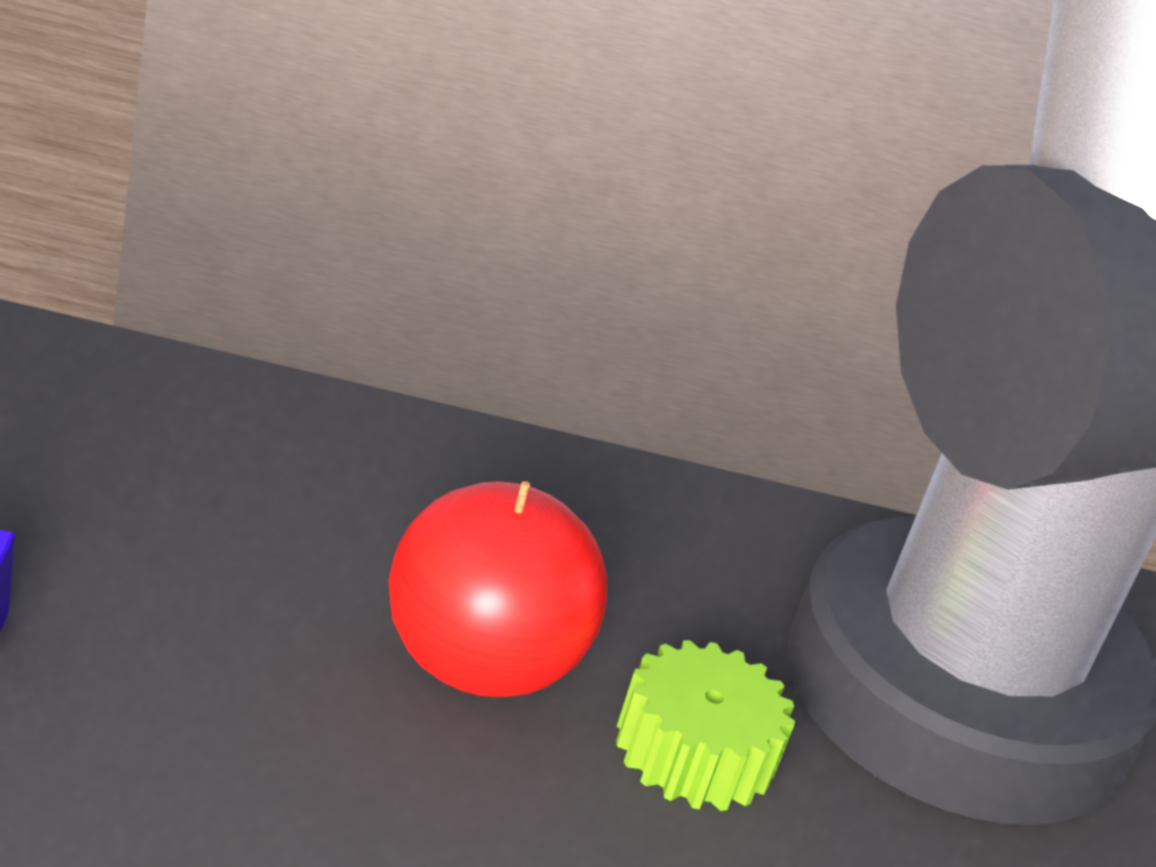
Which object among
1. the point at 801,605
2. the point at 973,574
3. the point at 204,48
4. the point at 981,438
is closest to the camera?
the point at 981,438

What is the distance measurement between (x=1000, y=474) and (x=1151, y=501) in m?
0.054

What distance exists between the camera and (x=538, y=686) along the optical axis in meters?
0.590

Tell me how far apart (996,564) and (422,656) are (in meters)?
0.177

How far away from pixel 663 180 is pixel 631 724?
118.4 cm

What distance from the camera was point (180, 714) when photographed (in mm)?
572

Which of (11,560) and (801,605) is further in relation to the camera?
(801,605)

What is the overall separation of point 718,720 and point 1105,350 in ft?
0.541

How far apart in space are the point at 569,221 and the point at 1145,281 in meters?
1.268

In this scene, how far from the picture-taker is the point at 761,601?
2.228 feet

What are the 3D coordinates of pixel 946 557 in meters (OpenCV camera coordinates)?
(0.115, 0.038, 0.601)

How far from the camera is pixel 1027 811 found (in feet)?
1.986

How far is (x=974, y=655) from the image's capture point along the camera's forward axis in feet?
1.984

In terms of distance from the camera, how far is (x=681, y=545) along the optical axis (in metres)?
0.695

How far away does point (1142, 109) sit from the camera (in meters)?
0.523

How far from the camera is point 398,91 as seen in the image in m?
1.710

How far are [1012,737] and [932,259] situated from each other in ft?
0.489

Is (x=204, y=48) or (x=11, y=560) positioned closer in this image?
(x=11, y=560)

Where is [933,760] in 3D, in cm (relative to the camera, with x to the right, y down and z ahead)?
(11.0, 10.1, 59.8)

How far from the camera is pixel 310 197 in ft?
5.821

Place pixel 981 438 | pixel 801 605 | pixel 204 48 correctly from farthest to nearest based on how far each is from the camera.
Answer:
1. pixel 204 48
2. pixel 801 605
3. pixel 981 438

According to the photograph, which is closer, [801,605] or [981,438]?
[981,438]

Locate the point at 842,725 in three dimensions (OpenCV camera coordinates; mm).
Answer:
(84, 93, 616)
